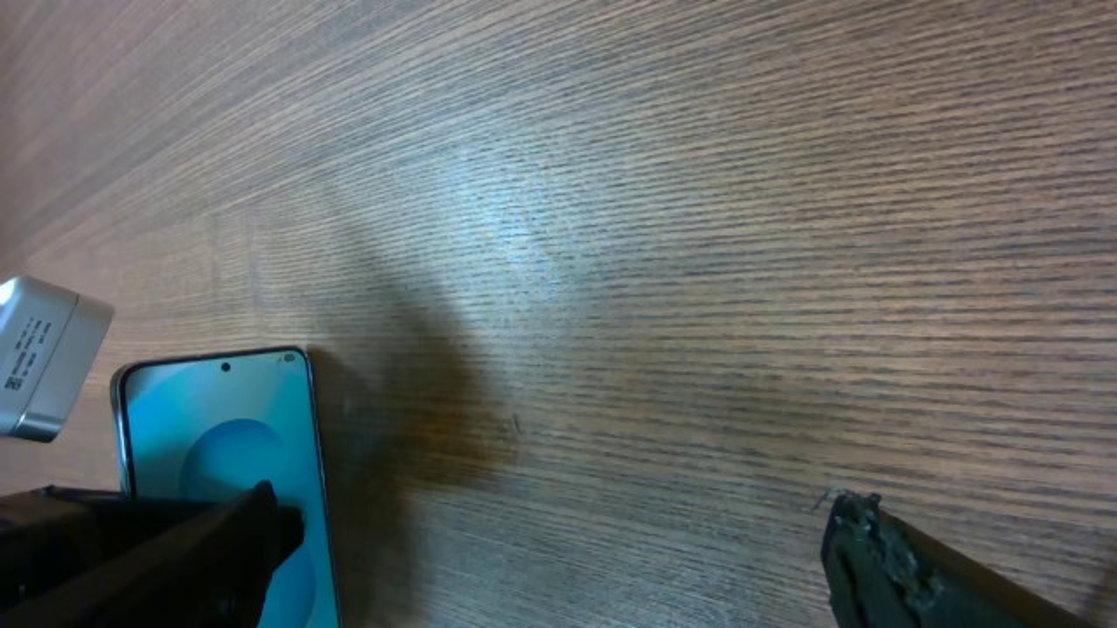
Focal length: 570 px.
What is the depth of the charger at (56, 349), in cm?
15.7
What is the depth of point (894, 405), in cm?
12.4
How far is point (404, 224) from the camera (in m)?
0.207
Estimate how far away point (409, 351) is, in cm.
20.8
